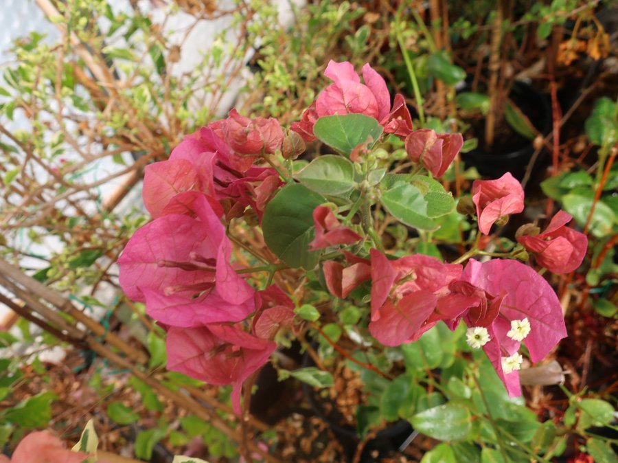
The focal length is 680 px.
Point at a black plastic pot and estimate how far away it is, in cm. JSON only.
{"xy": [350, 433], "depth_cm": 43.5}
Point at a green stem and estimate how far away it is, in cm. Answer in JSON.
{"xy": [411, 75], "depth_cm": 36.4}
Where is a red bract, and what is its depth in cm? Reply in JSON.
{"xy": [185, 270], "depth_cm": 20.9}
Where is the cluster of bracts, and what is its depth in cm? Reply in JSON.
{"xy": [400, 288], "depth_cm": 20.6}
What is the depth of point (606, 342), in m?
0.443
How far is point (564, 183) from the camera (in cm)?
44.5
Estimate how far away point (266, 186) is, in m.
0.209
